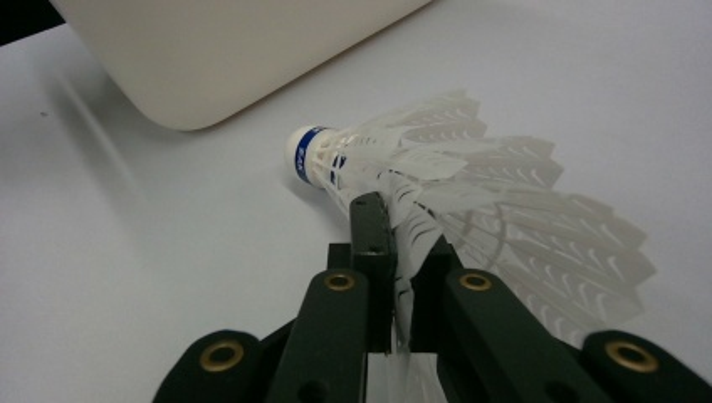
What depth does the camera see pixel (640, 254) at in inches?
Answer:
Estimated at 4.5 in.
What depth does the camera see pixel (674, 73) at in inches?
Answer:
Estimated at 7.2 in.
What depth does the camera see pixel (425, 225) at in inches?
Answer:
Estimated at 3.3 in.
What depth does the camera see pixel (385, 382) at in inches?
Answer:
Estimated at 3.5 in.
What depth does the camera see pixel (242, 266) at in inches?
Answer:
Estimated at 5.7 in.
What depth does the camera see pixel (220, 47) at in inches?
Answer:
Estimated at 6.9 in.
